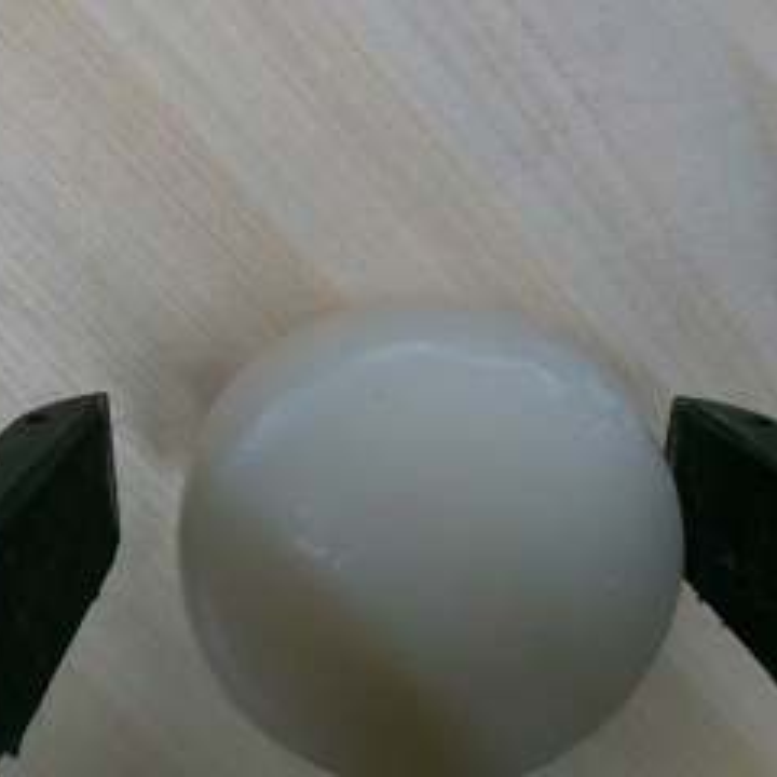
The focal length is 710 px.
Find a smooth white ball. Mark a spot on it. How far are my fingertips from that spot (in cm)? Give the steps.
Where the fingertips would meet: pixel (381, 429), depth: about 11.2 cm
Smooth white ball: pixel (435, 542), depth: about 7.6 cm
Forward = object depth - fingertip depth = 7.6 - 11.2 = -3.6 cm
Right of the fingertips: about 0.3 cm
Down from the fingertips: about 1.0 cm
Distance = sqrt(forward^2 + right^2 + down^2) = sqrt((-3.6)^2 + 0.3^2 + 1.0^2) = 3.7 cm
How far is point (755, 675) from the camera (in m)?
0.13
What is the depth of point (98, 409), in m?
0.09
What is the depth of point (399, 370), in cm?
7.6
